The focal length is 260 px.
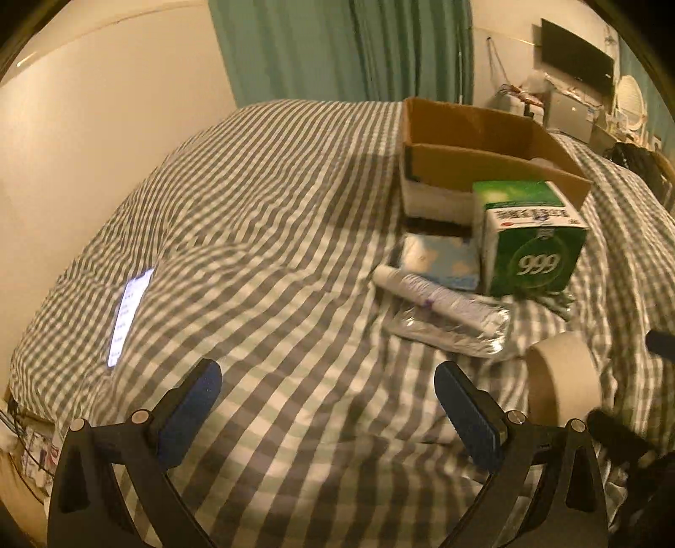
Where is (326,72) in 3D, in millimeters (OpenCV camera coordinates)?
(-9, -1265, 1128)

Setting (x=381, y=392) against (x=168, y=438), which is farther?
(x=381, y=392)

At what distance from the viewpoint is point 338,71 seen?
1252 mm

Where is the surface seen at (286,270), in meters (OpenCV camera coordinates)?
(-0.038, -0.016, 0.233)

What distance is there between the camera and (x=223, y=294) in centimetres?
19.3

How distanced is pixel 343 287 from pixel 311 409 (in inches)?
4.79

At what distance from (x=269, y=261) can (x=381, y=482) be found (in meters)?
0.220

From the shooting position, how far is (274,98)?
0.891 metres

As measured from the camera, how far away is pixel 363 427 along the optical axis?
136mm

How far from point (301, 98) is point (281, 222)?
1.134m

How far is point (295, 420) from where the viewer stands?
131 mm

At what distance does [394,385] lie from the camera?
0.540ft

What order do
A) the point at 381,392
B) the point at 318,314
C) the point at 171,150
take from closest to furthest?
1. the point at 381,392
2. the point at 318,314
3. the point at 171,150

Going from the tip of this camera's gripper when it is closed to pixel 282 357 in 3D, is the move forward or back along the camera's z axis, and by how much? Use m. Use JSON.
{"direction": "forward", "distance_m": 0.028}

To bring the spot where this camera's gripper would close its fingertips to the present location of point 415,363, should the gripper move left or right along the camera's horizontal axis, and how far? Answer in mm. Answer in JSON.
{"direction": "right", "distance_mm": 63}

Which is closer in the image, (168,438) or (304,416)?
(168,438)

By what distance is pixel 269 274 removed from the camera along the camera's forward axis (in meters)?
0.219

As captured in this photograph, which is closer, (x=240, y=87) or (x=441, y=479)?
(x=441, y=479)

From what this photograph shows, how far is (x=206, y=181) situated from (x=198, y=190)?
0.097 feet

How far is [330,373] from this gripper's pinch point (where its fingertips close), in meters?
0.041

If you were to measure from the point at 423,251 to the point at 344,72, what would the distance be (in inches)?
71.40

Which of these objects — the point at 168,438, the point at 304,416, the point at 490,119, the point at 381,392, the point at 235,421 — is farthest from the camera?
the point at 490,119

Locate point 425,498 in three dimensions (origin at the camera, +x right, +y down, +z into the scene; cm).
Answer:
(5.2, 11.1, 9.7)

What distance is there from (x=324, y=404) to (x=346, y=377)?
28 millimetres

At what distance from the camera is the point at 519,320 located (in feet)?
0.575

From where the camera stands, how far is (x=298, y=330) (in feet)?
0.603

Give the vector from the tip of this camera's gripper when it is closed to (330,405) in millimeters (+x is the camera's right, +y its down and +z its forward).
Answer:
(2, 36, 16)
